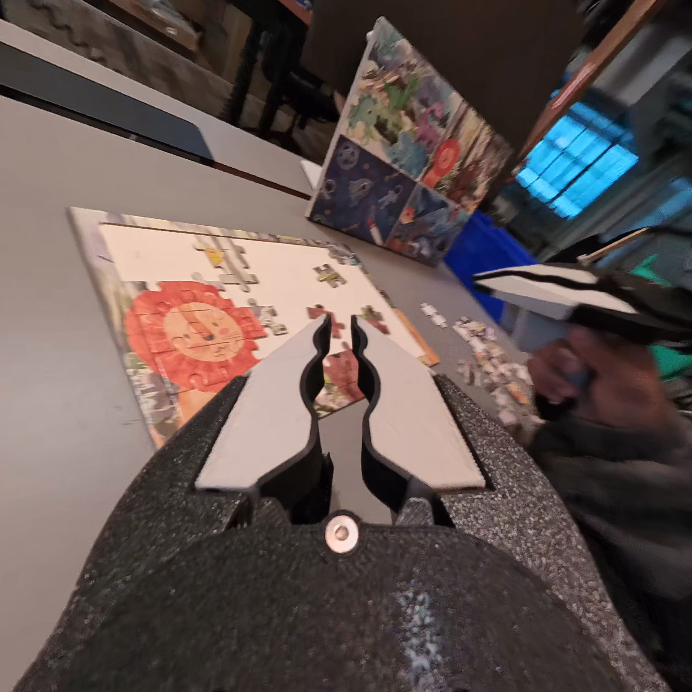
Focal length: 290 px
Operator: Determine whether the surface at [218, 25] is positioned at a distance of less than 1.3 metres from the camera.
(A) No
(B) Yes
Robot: A
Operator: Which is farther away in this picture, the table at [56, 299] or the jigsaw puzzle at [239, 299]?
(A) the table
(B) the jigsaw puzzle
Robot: B
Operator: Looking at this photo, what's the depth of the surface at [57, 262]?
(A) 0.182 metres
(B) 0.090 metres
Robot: A
